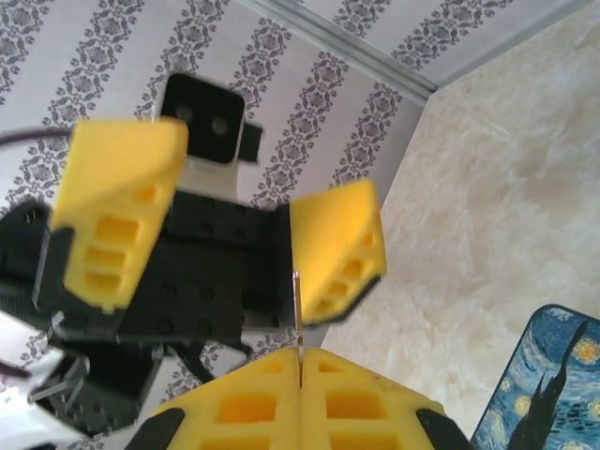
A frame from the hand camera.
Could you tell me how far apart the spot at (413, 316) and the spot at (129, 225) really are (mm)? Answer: about 433 mm
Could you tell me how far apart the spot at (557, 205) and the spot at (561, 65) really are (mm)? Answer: about 190 mm
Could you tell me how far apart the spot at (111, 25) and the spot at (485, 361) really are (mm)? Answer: about 799 mm
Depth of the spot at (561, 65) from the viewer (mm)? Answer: about 411 mm
